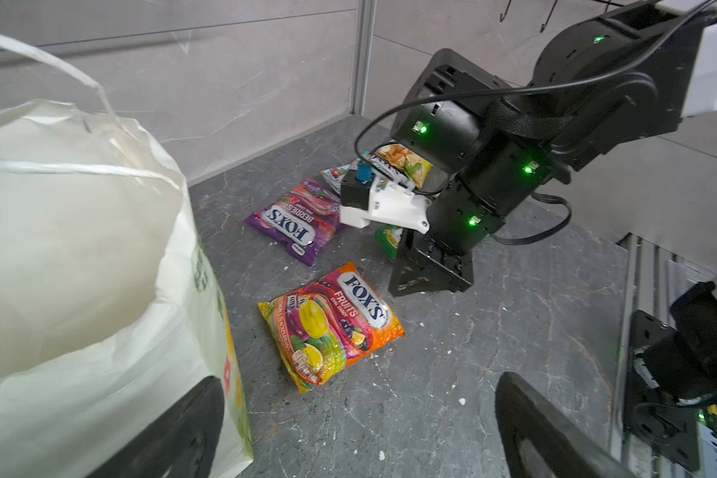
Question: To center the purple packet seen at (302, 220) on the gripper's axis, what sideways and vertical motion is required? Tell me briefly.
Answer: It's 9 cm left and 11 cm down.

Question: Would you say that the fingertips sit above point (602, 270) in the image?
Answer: No.

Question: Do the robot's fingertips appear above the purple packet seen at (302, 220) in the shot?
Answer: No.

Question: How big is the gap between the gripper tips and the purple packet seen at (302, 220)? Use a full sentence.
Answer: Measured at the fingertips, my distance to the purple packet seen at (302, 220) is 40 cm.

